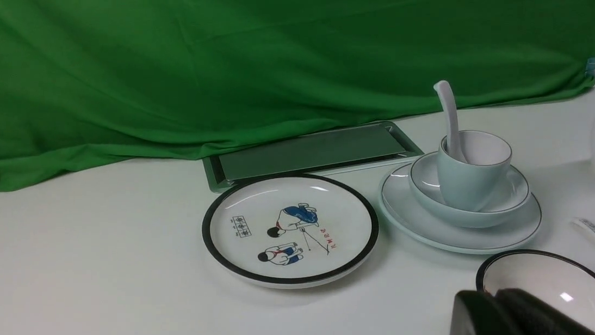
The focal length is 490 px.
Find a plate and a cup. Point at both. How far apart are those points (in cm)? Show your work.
Plate: at (291, 227), depth ≈ 55.3 cm
Cup: at (470, 178), depth ≈ 51.8 cm
Offset across the image ≈ 19.6 cm
Depth offset = 55.3 − 51.8 = 3.5 cm
Distance = √(offset across the image² + depth offset²) = √(19.6² + 3.5²) = 19.9 cm
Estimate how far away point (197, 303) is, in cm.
47.0
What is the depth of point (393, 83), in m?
0.749
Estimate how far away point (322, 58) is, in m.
0.690
